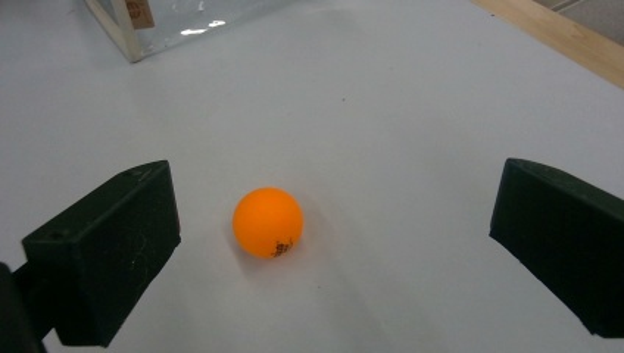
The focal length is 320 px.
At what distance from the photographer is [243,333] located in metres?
0.17

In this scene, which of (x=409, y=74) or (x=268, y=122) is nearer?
(x=268, y=122)

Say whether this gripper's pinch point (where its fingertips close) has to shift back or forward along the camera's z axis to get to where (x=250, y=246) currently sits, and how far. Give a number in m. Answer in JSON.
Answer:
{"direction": "forward", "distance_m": 0.059}

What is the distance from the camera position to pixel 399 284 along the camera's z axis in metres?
0.18

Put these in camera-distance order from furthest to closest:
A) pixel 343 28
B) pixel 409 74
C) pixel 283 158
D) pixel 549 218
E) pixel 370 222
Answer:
pixel 343 28 > pixel 409 74 > pixel 283 158 > pixel 370 222 > pixel 549 218

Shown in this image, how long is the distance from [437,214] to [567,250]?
0.472 feet

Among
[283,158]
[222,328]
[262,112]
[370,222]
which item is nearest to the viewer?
[222,328]

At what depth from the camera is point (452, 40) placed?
0.31m

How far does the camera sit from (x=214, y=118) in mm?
255

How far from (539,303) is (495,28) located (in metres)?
0.27

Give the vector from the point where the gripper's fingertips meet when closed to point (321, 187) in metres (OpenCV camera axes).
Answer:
(-0.002, 0.001, 0.108)

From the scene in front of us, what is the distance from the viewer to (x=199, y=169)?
0.749 feet

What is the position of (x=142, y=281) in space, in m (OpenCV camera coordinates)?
(-0.038, 0.024, 0.071)

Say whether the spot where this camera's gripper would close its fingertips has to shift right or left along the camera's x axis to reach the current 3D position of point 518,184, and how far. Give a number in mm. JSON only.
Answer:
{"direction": "right", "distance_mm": 43}

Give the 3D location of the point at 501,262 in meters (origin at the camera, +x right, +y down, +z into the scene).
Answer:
(0.115, 0.052, 0.192)

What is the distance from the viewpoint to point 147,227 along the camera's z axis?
2.92 inches

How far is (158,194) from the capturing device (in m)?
0.08

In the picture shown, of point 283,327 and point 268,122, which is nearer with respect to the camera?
point 283,327

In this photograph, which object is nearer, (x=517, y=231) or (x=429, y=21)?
(x=517, y=231)

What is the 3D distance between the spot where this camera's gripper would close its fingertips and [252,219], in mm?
73

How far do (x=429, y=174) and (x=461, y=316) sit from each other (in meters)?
0.09

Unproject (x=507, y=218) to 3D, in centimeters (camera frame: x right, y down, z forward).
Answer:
(5.2, 1.1, 8.4)

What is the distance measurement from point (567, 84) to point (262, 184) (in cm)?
27.6

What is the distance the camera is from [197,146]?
24.0cm

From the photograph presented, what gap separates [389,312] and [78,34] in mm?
377

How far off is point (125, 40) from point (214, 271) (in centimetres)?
22.0

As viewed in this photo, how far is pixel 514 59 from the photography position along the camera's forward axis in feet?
0.97
